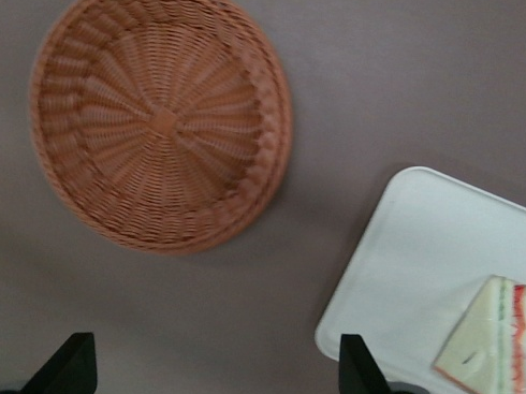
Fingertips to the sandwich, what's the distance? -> About 42.4 centimetres from the sandwich.
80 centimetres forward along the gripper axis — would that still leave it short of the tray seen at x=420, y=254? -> no
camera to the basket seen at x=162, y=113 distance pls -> Looks like 48.0 centimetres.
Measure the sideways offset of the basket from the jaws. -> Best guess: 8.9 centimetres to the left.
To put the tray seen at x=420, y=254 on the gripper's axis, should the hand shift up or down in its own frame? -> Shift down.
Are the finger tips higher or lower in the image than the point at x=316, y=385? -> In the image, the finger tips appear higher than the point at x=316, y=385.
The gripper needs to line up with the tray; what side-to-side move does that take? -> For the tray: 21.5 centimetres to the right.
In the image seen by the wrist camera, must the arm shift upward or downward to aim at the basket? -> Move the hand up.
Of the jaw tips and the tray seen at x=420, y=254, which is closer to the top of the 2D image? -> The tray seen at x=420, y=254 is closer to the top edge than the jaw tips.
